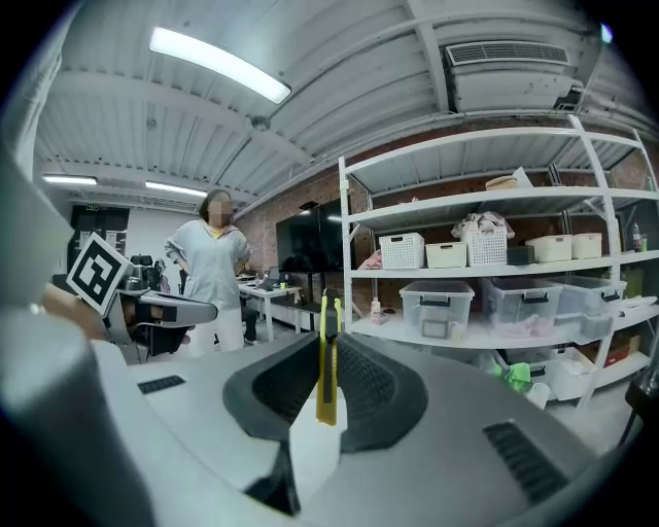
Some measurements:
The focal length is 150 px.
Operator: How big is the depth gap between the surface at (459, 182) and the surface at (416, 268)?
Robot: ~0.27m.
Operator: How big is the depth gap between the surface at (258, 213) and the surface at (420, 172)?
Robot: ~2.26m.
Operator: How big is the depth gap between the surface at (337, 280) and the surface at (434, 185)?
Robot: ~0.76m.
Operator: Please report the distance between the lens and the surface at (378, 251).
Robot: ~1.20m.
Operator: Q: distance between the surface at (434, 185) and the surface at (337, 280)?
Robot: ~1.58m.
